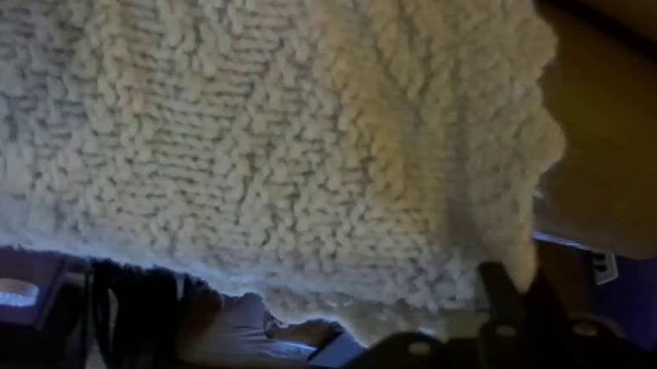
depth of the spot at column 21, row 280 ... 165.6cm.
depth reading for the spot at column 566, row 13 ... 37.5cm.
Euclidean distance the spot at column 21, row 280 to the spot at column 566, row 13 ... 161.5cm.
